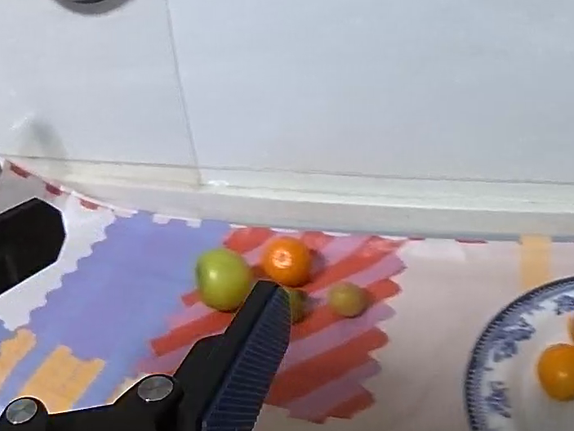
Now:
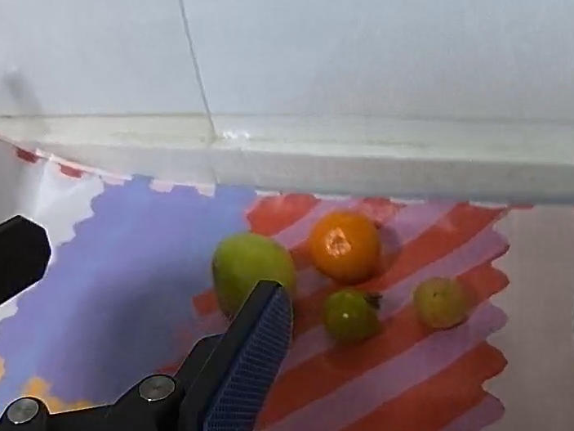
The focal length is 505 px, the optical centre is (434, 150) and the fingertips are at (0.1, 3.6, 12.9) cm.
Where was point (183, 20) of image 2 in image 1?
[180, 96]
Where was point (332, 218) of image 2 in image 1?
[279, 241]
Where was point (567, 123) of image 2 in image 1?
[451, 179]
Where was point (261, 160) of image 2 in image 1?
[234, 202]
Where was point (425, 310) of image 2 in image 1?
[334, 303]
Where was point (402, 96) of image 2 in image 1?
[337, 158]
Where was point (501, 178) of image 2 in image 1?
[403, 219]
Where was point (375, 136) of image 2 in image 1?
[316, 187]
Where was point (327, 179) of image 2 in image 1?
[280, 217]
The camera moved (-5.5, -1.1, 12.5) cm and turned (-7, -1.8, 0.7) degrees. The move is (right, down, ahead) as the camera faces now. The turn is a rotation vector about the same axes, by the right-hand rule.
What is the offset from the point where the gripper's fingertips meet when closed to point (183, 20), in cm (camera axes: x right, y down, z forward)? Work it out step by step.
In image 1: (180, 96)
Lens distortion: too large to triangulate
Estimated depth ~ 29.9 cm
Right of the camera ~ -16.7 cm
Down from the camera ~ -8.6 cm
Offset = (right, down, depth) - fingertips = (-16.7, -8.6, 29.9) - (0.1, 3.6, 12.9) = (-16.8, -12.2, 17.0) cm
Would closing now pinch that exact spot? no
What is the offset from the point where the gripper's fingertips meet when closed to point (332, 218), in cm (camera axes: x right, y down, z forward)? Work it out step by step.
In image 1: (279, 241)
Lens distortion: too large to triangulate
Estimated depth ~ 27.9 cm
Right of the camera ~ -5.7 cm
Down from the camera ~ 3.9 cm
Offset = (right, down, depth) - fingertips = (-5.7, 3.9, 27.9) - (0.1, 3.6, 12.9) = (-5.8, 0.3, 15.0) cm
Would closing now pinch that exact spot? no
